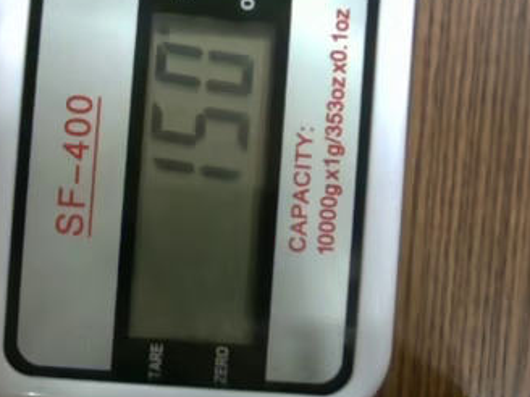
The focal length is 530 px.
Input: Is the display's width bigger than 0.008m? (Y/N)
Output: Y
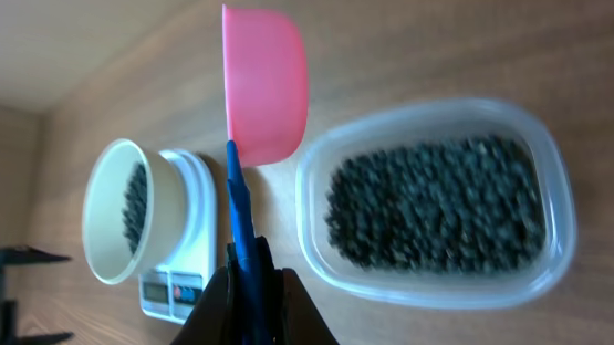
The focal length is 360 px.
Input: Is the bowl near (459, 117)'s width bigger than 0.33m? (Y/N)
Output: N
